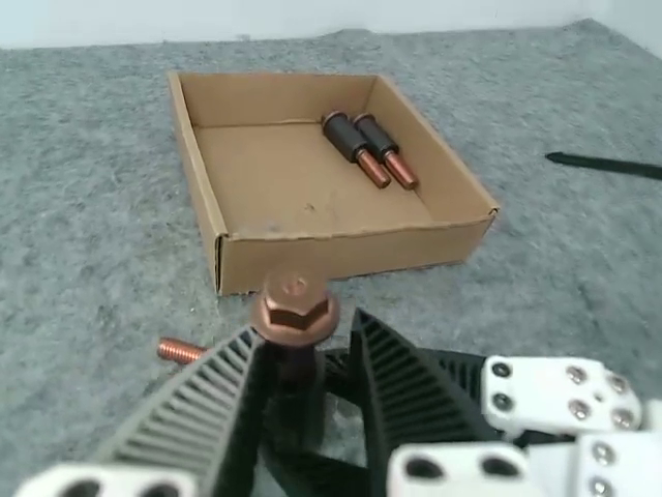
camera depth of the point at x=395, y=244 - 27.7 cm
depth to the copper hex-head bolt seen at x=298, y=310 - 10.9 cm
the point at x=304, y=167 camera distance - 36.9 cm
